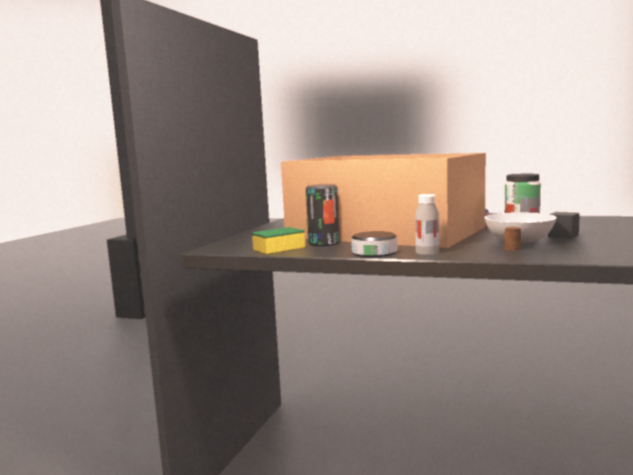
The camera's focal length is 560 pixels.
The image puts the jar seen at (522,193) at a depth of 46.0 in.
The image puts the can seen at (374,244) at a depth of 39.4 in.
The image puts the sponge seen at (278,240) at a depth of 42.9 in.
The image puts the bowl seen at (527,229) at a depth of 40.3 in.
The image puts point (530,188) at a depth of 45.9 in.
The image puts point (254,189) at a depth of 62.6 in.
